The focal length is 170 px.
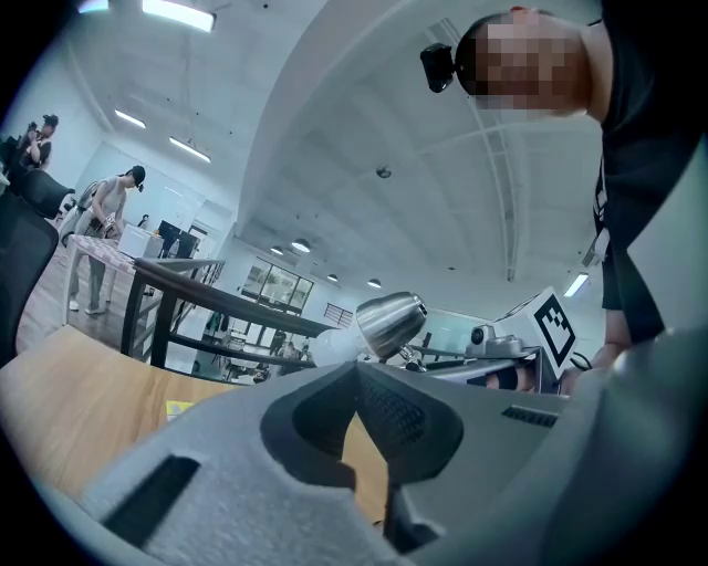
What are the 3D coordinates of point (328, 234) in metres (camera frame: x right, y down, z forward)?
(-1.061, -1.816, 6.273)

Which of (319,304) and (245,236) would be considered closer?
(245,236)

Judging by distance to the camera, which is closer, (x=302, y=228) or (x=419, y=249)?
(x=419, y=249)

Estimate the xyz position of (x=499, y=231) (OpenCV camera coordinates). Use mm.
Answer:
(3099, -1082, 2860)

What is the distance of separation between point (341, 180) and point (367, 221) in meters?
1.499

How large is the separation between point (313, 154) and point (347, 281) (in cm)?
625.5

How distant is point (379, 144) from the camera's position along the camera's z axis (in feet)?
7.323

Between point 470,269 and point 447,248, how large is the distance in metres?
1.355

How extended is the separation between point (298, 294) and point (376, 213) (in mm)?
6290

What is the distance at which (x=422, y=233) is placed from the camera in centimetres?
423.1

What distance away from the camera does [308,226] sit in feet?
19.799

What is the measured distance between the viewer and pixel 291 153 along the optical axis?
2.902m

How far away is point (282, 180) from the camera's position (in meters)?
3.898

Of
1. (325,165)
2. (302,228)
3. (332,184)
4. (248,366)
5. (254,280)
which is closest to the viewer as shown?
(325,165)

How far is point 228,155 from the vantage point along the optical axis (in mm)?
3090

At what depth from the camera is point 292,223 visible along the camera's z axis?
618.3 centimetres

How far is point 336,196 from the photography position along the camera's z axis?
3.946 m
